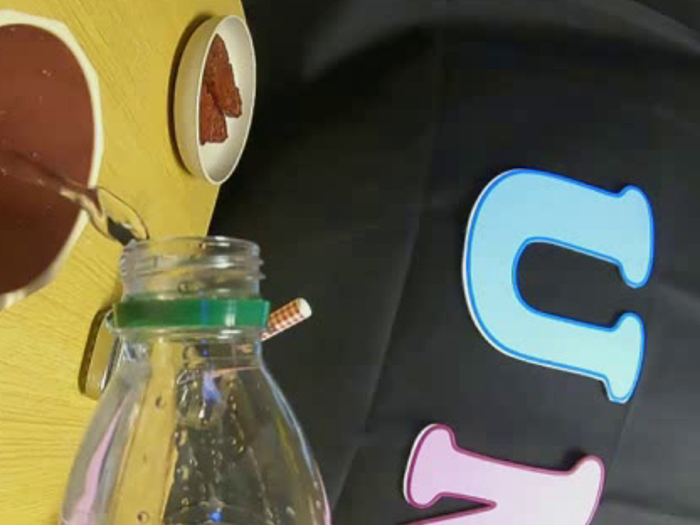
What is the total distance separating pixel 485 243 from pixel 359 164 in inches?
7.88

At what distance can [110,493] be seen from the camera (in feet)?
0.273

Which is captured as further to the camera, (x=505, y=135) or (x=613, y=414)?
(x=505, y=135)

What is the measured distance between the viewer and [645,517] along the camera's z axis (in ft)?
2.060

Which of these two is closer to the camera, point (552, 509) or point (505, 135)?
point (552, 509)

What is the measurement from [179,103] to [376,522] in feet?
1.857

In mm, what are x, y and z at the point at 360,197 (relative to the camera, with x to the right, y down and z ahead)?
(17, -97, 718)

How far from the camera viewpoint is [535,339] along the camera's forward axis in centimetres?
67.3

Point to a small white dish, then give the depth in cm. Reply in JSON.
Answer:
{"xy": [216, 96], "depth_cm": 54.8}

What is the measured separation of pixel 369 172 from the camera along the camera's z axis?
0.731 m

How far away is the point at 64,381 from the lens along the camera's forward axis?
1.001ft

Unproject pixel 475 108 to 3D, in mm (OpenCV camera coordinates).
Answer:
(192, -262, 772)

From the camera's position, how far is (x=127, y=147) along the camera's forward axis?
1.280ft

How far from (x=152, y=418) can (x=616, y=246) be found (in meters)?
0.761

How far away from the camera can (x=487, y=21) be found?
83.1cm

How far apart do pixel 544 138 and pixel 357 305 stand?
1.329 feet

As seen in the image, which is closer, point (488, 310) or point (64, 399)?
point (64, 399)

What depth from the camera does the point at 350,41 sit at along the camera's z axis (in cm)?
81.2
